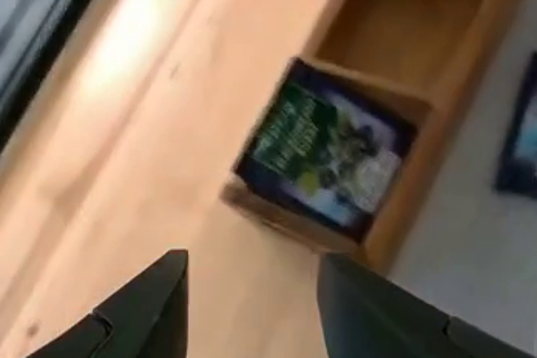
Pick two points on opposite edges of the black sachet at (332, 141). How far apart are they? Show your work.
Real span ≈ 6.9 cm
Endpoints: (294, 210), (360, 91)
Span in pixels = √((360 − 294)² + (210 − 91)²) = 136 px
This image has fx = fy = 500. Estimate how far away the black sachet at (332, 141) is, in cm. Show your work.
Depth = focal length × real span / span in pixels = 500 × 6.9 / 136 = 25.4 cm
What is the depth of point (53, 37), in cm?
39.4
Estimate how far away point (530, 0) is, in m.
0.273
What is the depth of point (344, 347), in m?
0.090
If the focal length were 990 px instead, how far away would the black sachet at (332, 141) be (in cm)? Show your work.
Depth = focal length × real span / span in pixels = 990 × 6.9 / 136 = 50.2 cm
